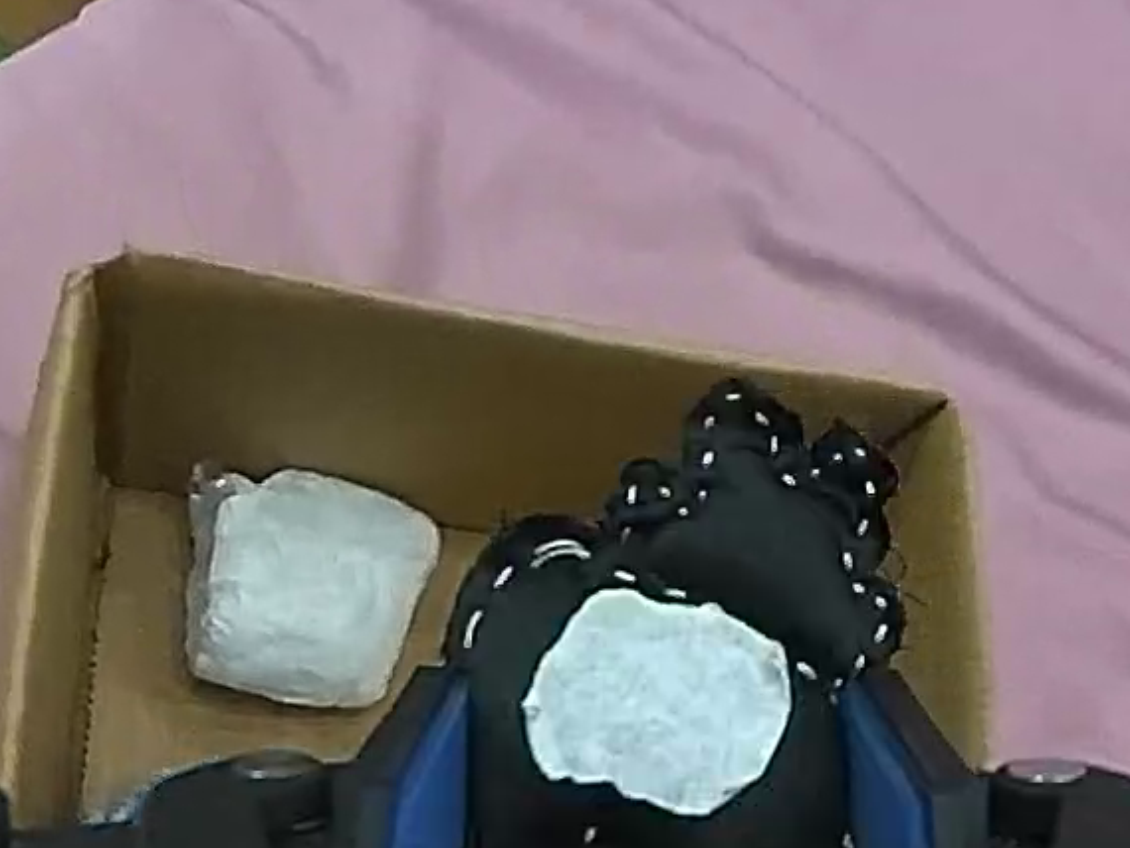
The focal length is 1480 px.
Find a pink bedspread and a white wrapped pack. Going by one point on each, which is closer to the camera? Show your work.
Pink bedspread: at (976, 62), depth ≈ 43.7 cm
White wrapped pack: at (306, 587), depth ≈ 26.1 cm
Comparison: 26.1 < 43.7
Closer to the camera: white wrapped pack
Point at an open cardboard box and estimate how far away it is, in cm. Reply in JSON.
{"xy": [478, 341], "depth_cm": 24.2}
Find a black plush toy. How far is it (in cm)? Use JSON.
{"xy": [678, 716], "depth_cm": 14.7}
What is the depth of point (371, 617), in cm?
26.7
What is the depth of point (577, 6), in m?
0.389
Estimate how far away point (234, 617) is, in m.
0.254
